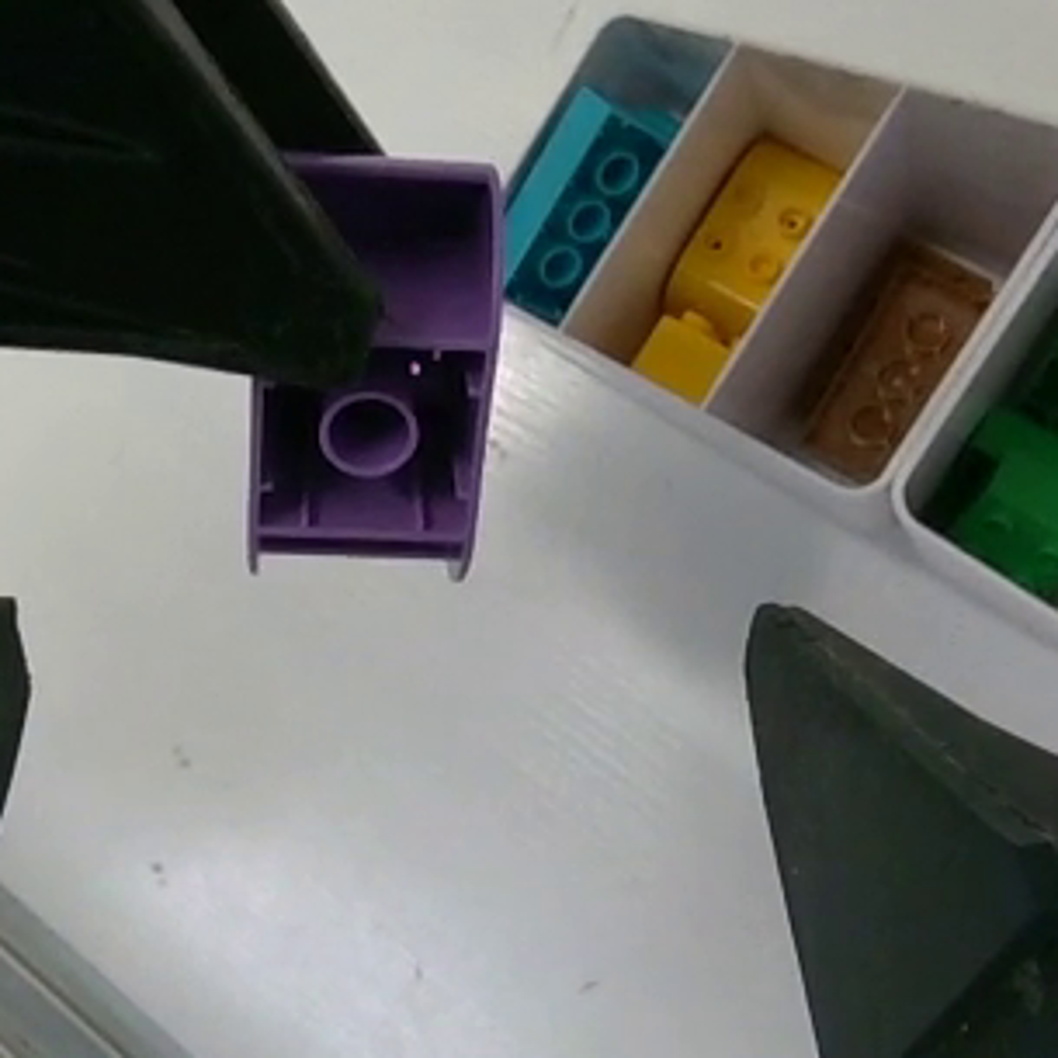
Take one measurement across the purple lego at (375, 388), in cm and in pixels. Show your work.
True span ≈ 5.4 cm
Endpoints: (362, 555), (393, 160)
Span in pixels = √((393 − 362)² + (555 − 160)²) = 396 px
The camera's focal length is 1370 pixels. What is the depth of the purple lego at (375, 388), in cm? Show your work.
Depth = focal length × true span / span in pixels = 1370 × 5.4 / 396 = 18.7 cm
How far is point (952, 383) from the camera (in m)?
0.29
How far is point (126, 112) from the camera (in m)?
0.15
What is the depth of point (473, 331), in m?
0.17
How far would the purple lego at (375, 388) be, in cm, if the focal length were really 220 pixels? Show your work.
Depth = focal length × true span / span in pixels = 220 × 5.4 / 396 = 3.0 cm
